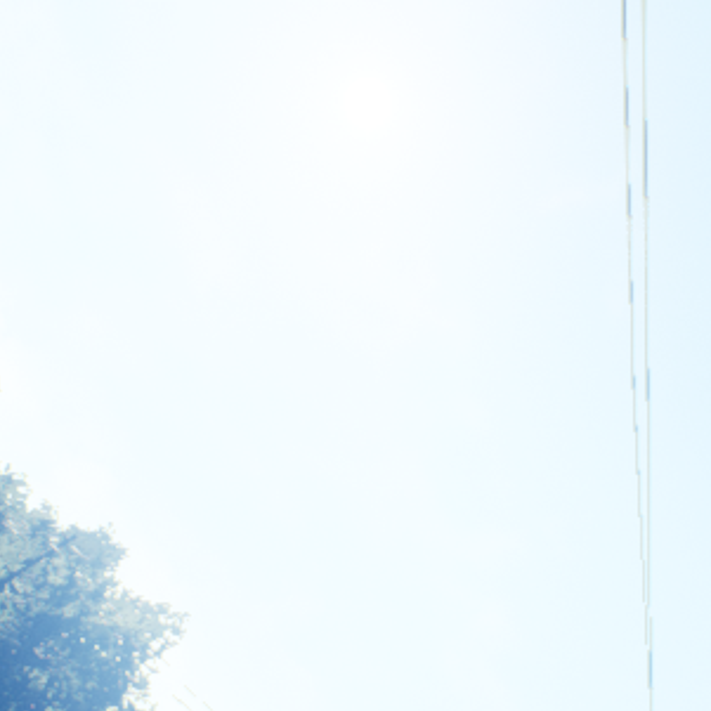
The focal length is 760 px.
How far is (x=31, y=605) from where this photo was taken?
3839 cm

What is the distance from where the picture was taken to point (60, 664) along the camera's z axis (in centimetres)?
3234

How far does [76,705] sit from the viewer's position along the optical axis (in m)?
34.9

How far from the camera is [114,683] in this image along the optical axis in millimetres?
34579

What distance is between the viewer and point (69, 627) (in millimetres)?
32527
